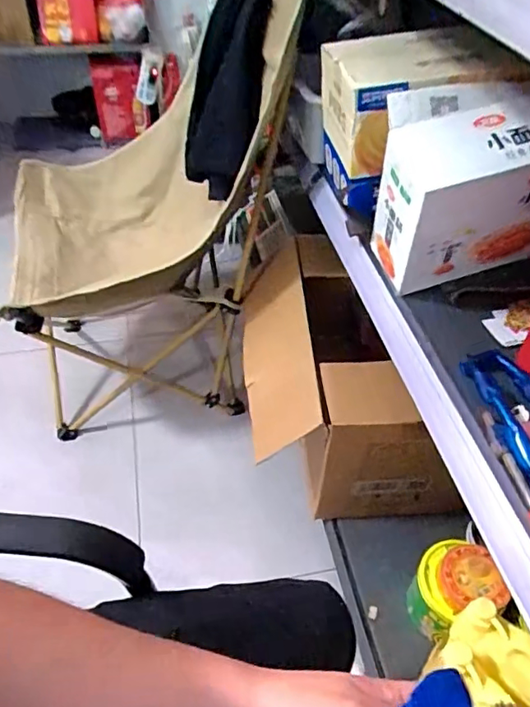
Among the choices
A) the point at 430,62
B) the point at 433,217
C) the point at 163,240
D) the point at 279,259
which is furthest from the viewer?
the point at 163,240

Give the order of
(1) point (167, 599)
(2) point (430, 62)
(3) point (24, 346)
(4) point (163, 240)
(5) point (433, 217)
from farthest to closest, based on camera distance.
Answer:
1. (3) point (24, 346)
2. (4) point (163, 240)
3. (2) point (430, 62)
4. (5) point (433, 217)
5. (1) point (167, 599)

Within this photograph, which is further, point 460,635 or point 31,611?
point 460,635

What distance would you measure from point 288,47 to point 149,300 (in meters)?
0.525

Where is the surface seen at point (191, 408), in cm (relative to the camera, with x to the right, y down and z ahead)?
(-17.9, 13.8, 137.0)

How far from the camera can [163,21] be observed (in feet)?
6.747

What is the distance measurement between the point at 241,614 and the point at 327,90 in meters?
0.733

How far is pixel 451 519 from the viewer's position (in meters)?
1.011

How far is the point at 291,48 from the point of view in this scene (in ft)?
3.086

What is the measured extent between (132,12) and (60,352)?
1.290 meters

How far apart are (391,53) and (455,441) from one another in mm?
555

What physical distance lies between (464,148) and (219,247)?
4.296ft

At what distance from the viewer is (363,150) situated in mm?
769

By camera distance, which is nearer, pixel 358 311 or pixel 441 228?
pixel 441 228

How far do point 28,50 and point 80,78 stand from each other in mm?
279

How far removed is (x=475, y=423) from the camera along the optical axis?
59.9 centimetres

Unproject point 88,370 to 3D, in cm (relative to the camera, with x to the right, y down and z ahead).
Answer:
(-41.4, 4.4, 133.8)

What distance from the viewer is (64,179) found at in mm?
1574

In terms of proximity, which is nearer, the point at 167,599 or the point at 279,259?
the point at 167,599

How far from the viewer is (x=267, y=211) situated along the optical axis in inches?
68.73

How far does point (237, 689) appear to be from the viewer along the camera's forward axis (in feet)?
0.984

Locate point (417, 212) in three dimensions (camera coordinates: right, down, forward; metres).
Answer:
(0.179, -0.163, 0.654)

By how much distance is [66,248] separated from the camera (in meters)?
1.401
